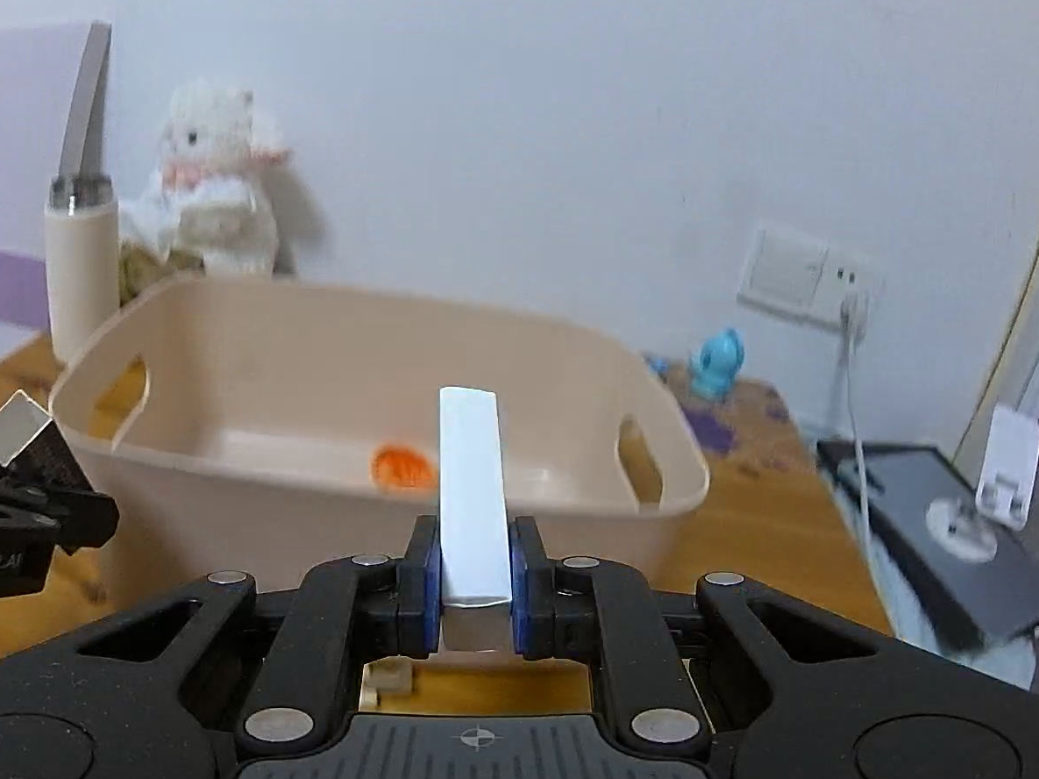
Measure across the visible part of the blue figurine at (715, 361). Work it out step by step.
Actual size ≈ 7.7 cm
Opposite edges: (699, 396), (732, 328)
Size in the image = √((732 − 699)² + (396 − 328)²) = 76 px
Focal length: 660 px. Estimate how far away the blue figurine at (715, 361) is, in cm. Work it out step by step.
Distance from the camera = focal length × actual size / size in the image = 660 × 7.7 / 76 = 66.9 cm
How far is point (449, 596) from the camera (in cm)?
11.6
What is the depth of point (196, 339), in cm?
39.5
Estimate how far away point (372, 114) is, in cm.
64.1
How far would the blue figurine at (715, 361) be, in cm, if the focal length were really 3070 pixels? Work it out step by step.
Distance from the camera = focal length × actual size / size in the image = 3070 × 7.7 / 76 = 311.0 cm
